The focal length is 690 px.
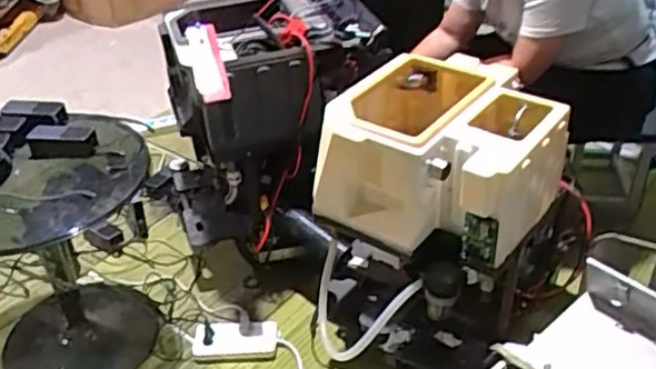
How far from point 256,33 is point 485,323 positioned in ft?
2.54

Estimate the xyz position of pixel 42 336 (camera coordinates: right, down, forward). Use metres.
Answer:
(-0.669, 0.356, 1.624)

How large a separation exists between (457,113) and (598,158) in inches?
38.10

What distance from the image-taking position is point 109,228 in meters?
1.78

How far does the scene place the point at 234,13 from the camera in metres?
1.73

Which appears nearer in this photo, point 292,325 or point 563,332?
point 563,332

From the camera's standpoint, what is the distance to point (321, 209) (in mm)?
1337

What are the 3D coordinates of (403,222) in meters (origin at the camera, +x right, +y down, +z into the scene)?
(0.136, 0.070, 1.258)

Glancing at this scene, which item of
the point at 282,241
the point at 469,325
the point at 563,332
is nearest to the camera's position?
the point at 563,332

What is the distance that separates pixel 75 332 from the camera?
1.58 meters

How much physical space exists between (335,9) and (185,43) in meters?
0.34

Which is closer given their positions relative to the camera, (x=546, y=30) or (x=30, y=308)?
(x=546, y=30)

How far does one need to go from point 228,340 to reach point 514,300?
634 millimetres

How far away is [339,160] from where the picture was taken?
124.0 cm

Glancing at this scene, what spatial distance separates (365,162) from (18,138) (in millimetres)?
696

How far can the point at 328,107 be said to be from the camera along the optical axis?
1.27 m

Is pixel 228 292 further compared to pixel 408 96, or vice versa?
pixel 228 292

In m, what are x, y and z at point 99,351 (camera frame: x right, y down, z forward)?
(-0.518, 0.379, 1.569)

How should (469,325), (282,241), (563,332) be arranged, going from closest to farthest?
(563,332) < (469,325) < (282,241)

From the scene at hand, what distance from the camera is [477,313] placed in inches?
52.16

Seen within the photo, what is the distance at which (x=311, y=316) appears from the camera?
62.53 inches

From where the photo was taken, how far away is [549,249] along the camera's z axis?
1.42 metres

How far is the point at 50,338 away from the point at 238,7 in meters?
0.90
